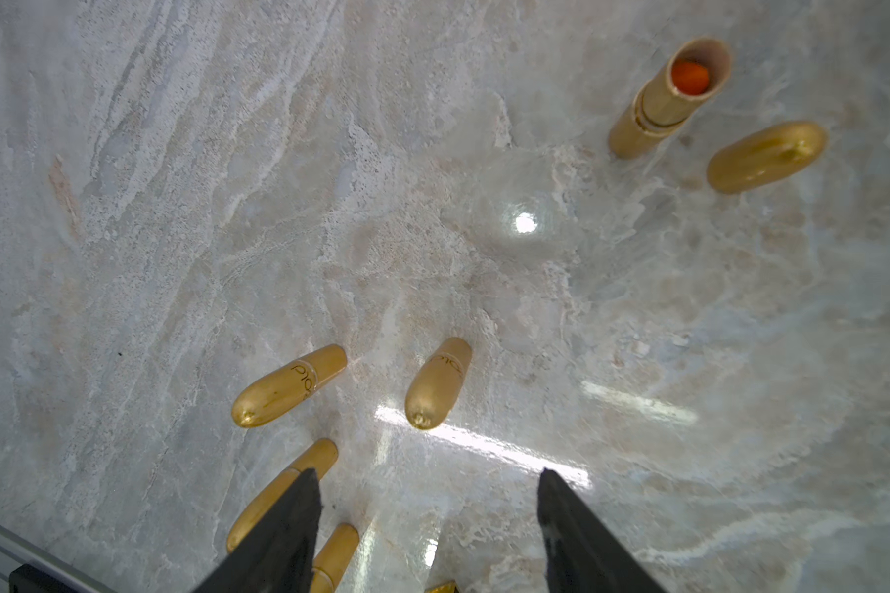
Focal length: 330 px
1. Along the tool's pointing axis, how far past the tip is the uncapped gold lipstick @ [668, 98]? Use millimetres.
roughly 57 millimetres
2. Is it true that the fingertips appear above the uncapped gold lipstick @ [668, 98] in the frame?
no
